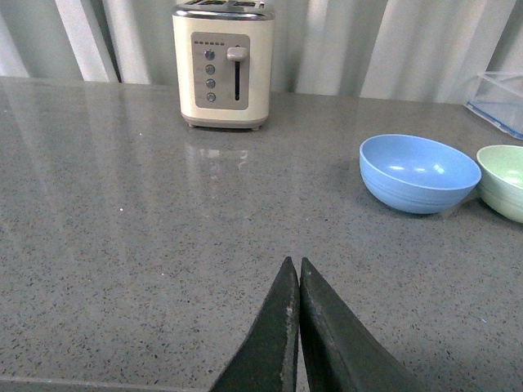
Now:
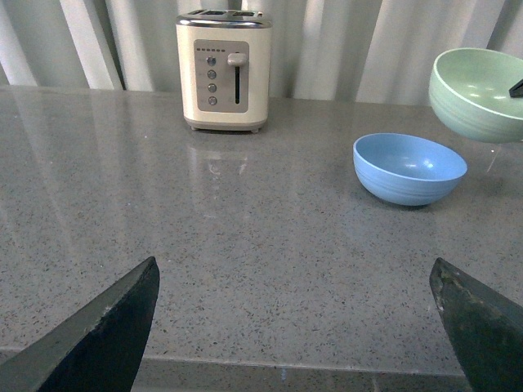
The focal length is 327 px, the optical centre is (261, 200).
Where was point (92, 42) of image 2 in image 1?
[86, 33]
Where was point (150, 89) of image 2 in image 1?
[146, 82]
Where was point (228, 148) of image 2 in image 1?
[227, 147]
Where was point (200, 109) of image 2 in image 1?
[198, 105]
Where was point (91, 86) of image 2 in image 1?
[85, 79]
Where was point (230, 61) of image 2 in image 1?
[229, 56]
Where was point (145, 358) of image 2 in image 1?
[134, 388]
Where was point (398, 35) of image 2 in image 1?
[406, 28]
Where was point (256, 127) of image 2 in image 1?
[256, 125]
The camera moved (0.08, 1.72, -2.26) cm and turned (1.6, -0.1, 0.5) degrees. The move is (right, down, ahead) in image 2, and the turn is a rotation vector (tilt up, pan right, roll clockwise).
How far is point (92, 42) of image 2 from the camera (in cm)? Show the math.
Match in image 1: (86, 33)
Lens distortion: small
With the camera's turn undone = (86, 33) rotated by (-1.6, 0.1, -0.5) degrees = (88, 46)
Shift in x = 88 − 92 = -4 px, too small to triangulate
Estimated depth ≈ 73.6 cm
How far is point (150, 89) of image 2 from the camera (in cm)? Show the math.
Match in image 1: (146, 82)
Lens distortion: small
With the camera's turn undone = (146, 82) rotated by (-1.6, 0.1, -0.5) degrees = (147, 93)
Shift in y = 93 − 89 = 4 px, too small to triangulate
Estimated depth ≈ 80.1 cm
